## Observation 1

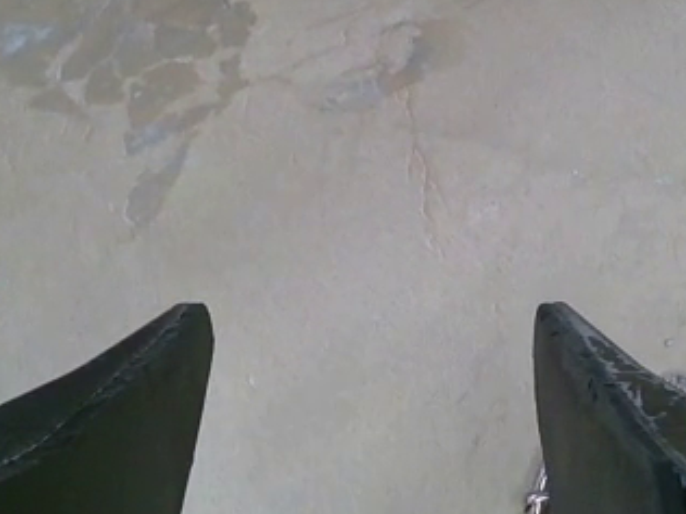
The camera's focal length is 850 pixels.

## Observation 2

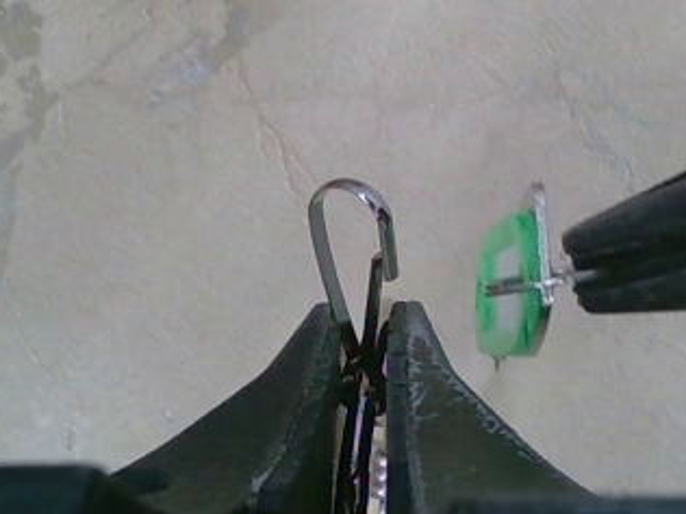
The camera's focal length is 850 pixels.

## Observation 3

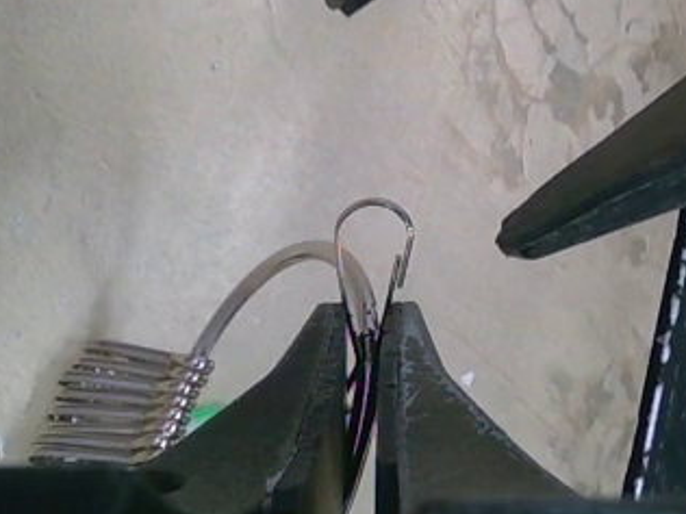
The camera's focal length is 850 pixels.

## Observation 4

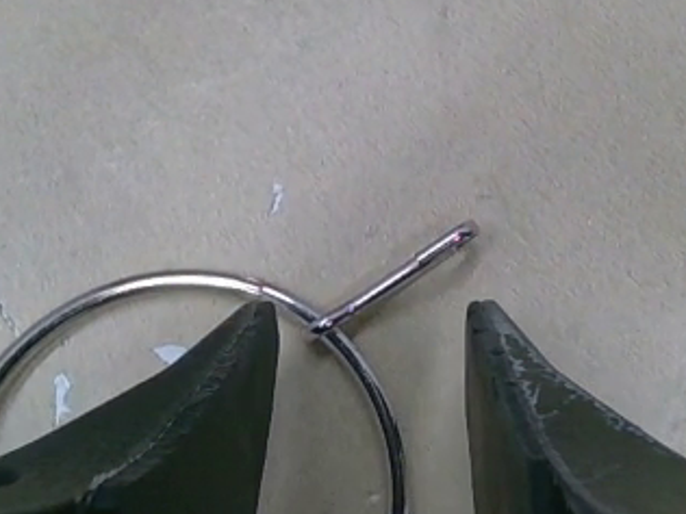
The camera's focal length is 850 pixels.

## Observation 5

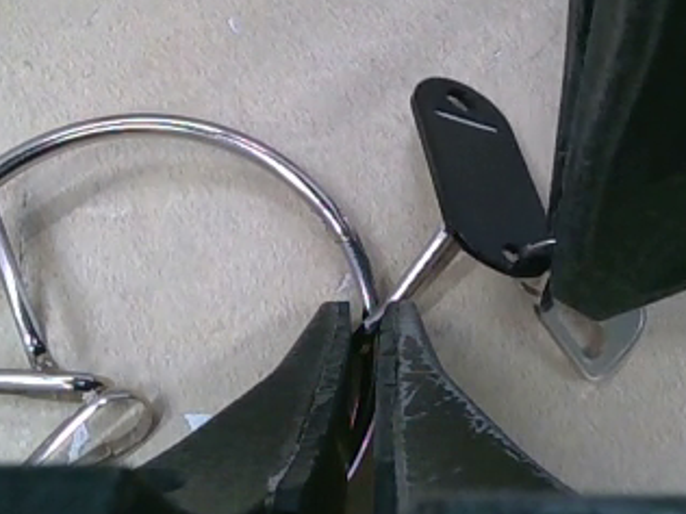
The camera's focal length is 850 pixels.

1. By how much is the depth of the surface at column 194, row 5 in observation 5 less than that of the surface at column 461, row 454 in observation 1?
6.9 centimetres
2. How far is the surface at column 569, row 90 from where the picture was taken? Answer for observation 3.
33.6 centimetres
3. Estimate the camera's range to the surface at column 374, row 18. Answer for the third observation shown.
28.4 centimetres
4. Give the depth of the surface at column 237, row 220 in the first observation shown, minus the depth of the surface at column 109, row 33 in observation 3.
4.8 centimetres
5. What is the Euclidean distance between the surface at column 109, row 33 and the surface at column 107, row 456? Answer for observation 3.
11.4 centimetres
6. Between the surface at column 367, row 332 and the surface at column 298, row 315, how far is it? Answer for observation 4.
1.4 centimetres
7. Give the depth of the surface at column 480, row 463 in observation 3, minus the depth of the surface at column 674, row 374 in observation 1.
-15.9 centimetres
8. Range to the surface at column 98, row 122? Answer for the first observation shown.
30.5 centimetres
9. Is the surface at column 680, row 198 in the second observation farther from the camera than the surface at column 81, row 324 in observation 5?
no
